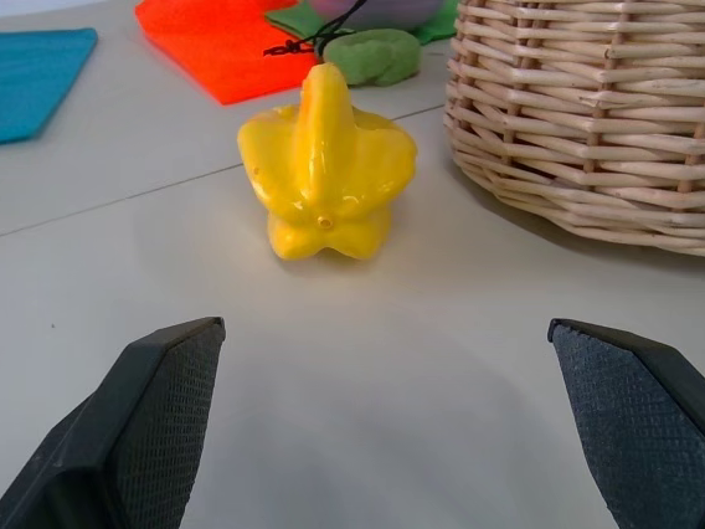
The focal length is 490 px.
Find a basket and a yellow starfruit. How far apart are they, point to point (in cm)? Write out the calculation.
Basket: pixel (593, 112), depth ≈ 16.9 cm
Yellow starfruit: pixel (328, 164), depth ≈ 17.3 cm
Gap in the image plane ≈ 9.4 cm
Depth gap = 17.3 - 16.9 = 0.4 cm
Total distance = sqrt(gap in the image plane^2 + depth gap^2) = sqrt(9.4^2 + 0.4^2) = 9.4 cm
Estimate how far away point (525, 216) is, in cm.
22.0
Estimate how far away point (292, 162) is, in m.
0.177
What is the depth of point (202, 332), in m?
0.092
